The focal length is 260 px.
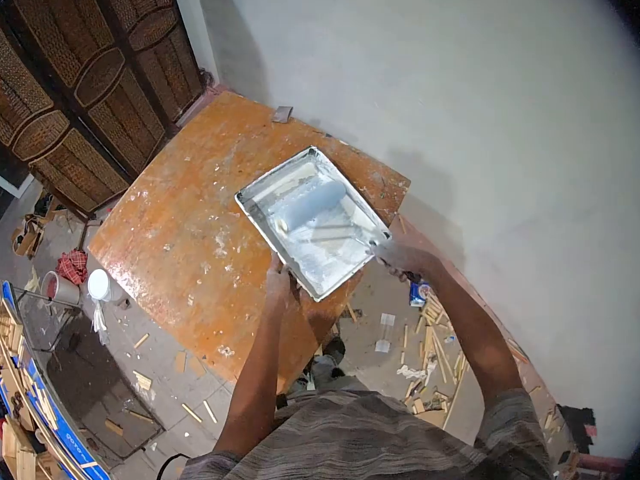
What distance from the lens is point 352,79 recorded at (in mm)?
1103

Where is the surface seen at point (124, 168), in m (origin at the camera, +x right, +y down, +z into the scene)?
(-1.284, -0.495, 1.355)

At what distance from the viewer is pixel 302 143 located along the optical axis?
825 millimetres

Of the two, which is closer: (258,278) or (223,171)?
(258,278)

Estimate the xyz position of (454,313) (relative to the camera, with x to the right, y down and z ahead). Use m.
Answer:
(0.245, 0.128, 0.416)

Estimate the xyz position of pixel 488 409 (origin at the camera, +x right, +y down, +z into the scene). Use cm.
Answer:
(25.4, 23.7, 26.3)

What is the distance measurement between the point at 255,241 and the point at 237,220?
83 millimetres

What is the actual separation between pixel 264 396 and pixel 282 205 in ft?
1.71

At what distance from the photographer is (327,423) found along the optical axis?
342mm

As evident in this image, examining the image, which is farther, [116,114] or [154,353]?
[154,353]

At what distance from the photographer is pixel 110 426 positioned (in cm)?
94.6

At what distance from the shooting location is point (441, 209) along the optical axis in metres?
1.37

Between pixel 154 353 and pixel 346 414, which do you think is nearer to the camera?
pixel 346 414

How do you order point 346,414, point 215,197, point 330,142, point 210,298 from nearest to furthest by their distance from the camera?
point 346,414 → point 210,298 → point 215,197 → point 330,142

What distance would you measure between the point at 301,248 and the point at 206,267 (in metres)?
0.27

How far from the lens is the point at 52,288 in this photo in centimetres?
102.1

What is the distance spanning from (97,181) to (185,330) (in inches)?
55.73

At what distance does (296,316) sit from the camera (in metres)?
0.64

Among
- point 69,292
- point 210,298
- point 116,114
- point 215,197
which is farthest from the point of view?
point 69,292

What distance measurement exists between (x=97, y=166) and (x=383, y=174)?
1.63 metres

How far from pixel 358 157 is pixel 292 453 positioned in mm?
816

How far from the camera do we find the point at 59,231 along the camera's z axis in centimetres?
140.4

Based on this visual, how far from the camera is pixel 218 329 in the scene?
24.54 inches
